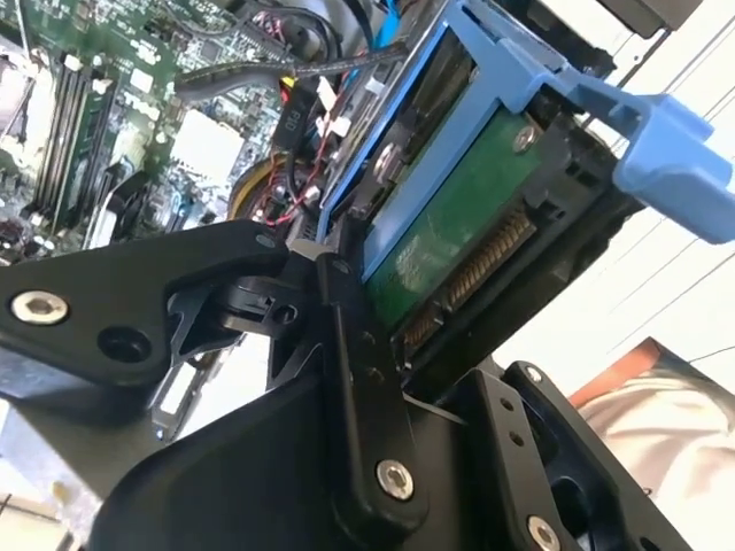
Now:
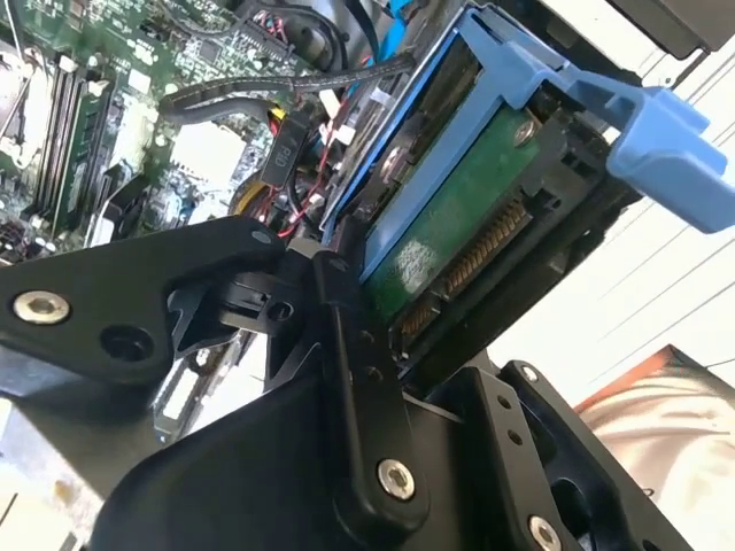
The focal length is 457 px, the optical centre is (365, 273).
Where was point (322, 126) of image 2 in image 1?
[318, 119]
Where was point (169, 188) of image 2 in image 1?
[168, 185]
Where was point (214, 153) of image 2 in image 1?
[213, 148]
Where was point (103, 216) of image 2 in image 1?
[107, 207]
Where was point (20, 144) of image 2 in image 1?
[22, 142]
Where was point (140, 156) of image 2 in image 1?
[140, 154]
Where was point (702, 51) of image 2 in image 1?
[664, 30]
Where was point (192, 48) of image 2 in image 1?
[193, 48]
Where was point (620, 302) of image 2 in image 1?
[605, 293]
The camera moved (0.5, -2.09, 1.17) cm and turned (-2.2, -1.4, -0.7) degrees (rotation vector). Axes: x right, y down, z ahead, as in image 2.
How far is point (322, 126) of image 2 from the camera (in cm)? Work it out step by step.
Match in image 1: (318, 119)
Lens distortion: small
Corrected for the turn = (318, 119) rotated by (2.2, 1.4, 0.7) degrees = (331, 99)
Parallax in y = 99 − 126 = -27 px
Pixels from centre = 99 − 273 = -174 px
Depth = (focal length × move down − pixels from centre × move ahead) ÷ parallax = (457 × (-2.09) − (-174) × 1.17) ÷ (-27) = (-955.13 − (-203.58)) ÷ (-27) = -751.55 ÷ (-27) = 27.8 cm
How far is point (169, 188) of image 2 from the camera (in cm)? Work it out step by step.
Match in image 1: (168, 185)
Lens distortion: small
Corrected for the turn = (168, 185) rotated by (2.2, 1.4, 0.7) degrees = (181, 165)
Parallax in y = 165 − 188 = -23 px
Pixels from centre = 165 − 273 = -108 px
Depth = (focal length × move down − pixels from centre × move ahead) ÷ parallax = (457 × (-2.09) − (-108) × 1.17) ÷ (-23) = (-955.13 − (-126.36)) ÷ (-23) = -828.77 ÷ (-23) = 36.0 cm
